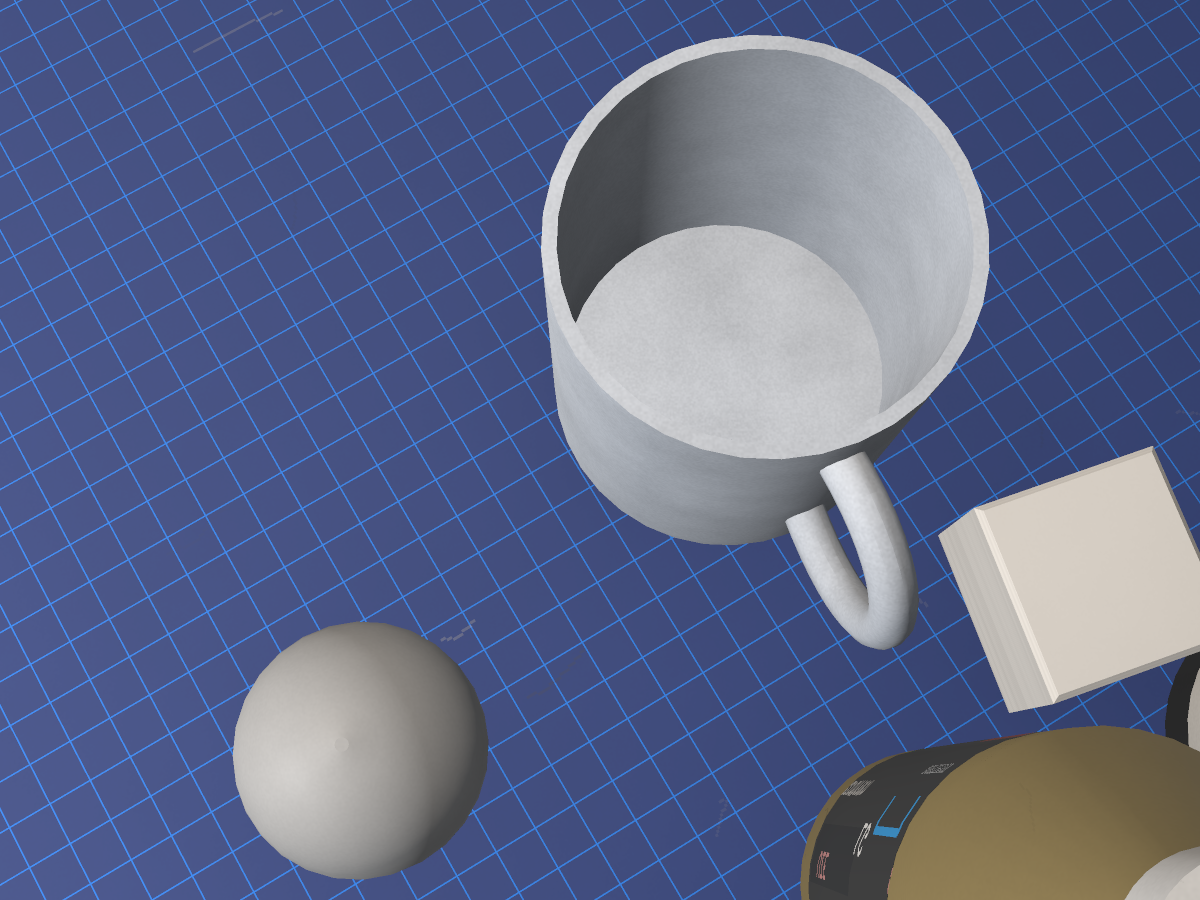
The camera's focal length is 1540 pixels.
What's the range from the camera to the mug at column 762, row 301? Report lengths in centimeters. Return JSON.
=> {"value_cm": 39.5}
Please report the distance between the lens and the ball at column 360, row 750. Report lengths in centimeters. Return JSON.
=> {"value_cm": 31.9}
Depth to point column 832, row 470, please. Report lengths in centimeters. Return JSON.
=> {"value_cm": 30.2}
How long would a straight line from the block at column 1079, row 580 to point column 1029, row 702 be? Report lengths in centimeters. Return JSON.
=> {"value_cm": 3.3}
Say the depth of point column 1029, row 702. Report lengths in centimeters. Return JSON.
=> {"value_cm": 35.6}
